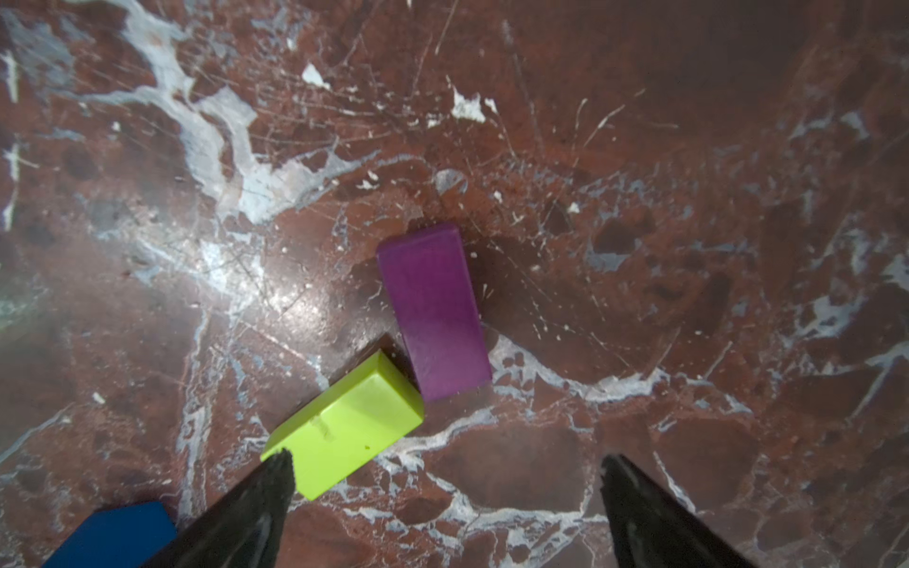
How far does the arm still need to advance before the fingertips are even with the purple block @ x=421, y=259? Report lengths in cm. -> Approx. 3.7 centimetres.
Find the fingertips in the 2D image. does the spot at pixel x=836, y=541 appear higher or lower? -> Lower.
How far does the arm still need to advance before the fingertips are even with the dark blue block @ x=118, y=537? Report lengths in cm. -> Approx. 1.3 centimetres.
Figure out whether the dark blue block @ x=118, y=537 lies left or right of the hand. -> Left.
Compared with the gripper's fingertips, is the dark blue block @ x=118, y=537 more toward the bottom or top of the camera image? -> Bottom.
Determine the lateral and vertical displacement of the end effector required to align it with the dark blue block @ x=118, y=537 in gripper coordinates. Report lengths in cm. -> 14.0 centimetres to the left; 6.3 centimetres down.
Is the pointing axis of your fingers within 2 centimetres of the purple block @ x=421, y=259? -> No.
